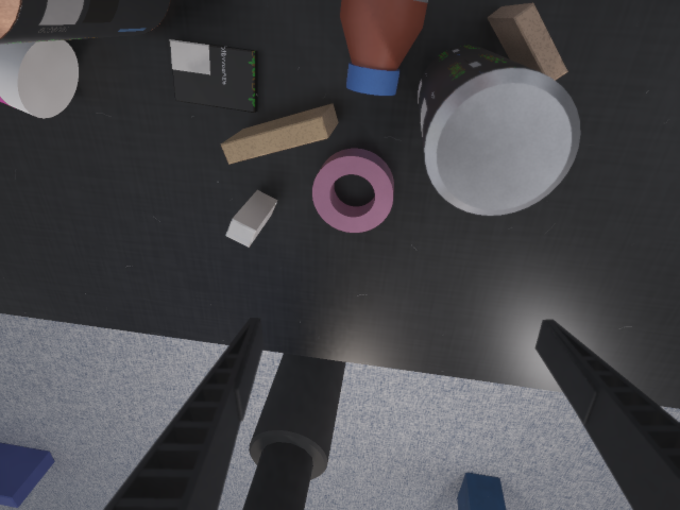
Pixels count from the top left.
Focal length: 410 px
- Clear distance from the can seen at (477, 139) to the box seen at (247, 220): 12.3 centimeters
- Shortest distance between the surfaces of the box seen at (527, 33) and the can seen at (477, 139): 0.6 centimeters
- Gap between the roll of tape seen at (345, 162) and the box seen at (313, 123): 1.9 centimeters
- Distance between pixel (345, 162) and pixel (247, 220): 7.7 centimeters
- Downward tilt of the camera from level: 59 deg
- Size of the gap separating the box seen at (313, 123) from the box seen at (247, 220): 3.3 centimeters
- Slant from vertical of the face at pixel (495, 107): 90 deg
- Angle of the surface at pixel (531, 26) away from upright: 90 deg
